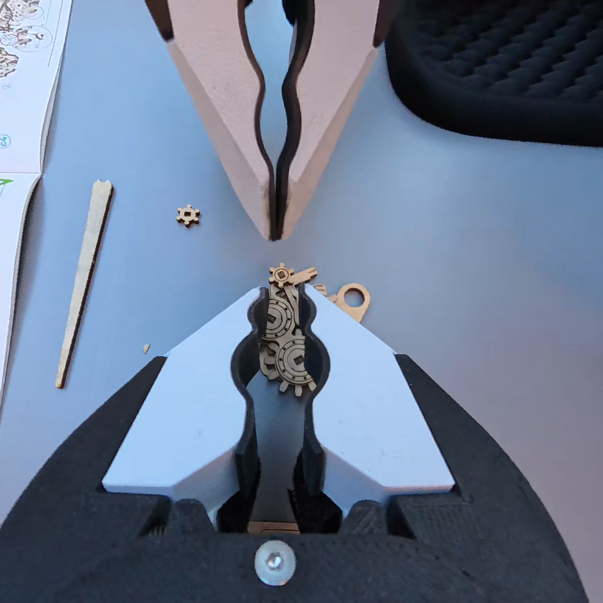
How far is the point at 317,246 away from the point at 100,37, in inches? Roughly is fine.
7 inches
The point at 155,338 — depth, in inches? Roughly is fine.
6 inches
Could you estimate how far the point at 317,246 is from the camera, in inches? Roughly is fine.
7 inches
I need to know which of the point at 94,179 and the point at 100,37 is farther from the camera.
The point at 100,37
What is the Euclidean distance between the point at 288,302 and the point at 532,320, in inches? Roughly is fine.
5 inches
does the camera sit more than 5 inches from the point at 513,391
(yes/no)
Yes
